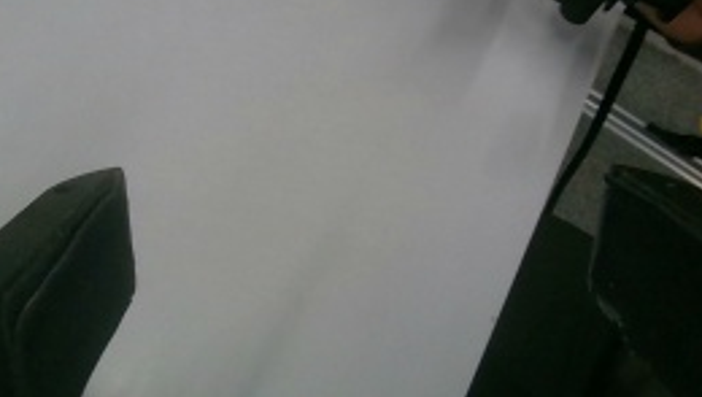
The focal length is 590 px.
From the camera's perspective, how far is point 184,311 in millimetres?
281

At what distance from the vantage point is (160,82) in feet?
1.07

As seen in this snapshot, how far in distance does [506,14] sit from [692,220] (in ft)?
1.35

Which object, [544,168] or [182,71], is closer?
[182,71]

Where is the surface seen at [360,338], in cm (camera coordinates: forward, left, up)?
(30.9, -0.4, -7.2)

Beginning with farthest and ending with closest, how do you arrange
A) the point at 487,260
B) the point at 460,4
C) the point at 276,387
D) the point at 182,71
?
1. the point at 460,4
2. the point at 487,260
3. the point at 182,71
4. the point at 276,387

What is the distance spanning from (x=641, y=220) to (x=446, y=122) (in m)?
0.31

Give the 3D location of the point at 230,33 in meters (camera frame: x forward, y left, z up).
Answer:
(0.357, 0.076, 0.104)

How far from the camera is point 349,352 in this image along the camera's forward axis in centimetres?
30.4

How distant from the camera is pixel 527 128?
414mm

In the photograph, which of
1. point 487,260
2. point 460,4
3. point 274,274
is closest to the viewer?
point 274,274

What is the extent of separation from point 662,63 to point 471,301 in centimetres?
165.6

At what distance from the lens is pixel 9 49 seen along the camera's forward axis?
30.1 centimetres

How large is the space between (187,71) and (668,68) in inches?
67.91

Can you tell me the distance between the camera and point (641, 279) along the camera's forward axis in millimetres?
87

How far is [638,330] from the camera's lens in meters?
0.09

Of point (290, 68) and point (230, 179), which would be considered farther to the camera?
point (290, 68)

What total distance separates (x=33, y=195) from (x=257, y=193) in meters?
0.11

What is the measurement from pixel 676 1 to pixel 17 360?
0.36m

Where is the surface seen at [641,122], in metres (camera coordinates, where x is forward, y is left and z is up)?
(1.536, -0.734, 0.195)

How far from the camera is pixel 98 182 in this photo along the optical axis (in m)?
0.08

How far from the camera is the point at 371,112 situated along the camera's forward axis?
0.37 metres

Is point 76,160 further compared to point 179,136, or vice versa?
point 179,136
